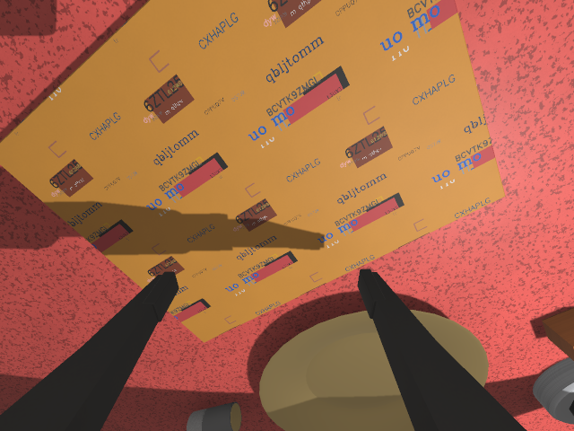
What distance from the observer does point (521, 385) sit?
25.0cm

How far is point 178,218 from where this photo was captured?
5.60 inches

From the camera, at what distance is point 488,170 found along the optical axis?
0.431ft

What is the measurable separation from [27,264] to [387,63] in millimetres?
276

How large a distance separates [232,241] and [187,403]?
0.755 ft

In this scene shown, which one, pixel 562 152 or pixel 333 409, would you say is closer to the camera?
pixel 562 152

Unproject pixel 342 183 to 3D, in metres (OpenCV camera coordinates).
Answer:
(0.031, -0.018, 0.134)

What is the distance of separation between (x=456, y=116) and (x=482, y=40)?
45 millimetres

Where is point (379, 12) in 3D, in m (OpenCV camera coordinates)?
(0.040, -0.088, 0.102)

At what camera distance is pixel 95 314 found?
202 mm

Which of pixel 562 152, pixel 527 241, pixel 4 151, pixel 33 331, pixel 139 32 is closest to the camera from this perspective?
pixel 139 32

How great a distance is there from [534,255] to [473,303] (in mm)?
57

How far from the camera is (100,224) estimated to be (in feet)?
0.470

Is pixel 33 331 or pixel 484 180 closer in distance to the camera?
pixel 484 180

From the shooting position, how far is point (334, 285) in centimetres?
19.2

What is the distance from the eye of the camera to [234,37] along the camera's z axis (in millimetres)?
105

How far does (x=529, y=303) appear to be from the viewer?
0.660 ft

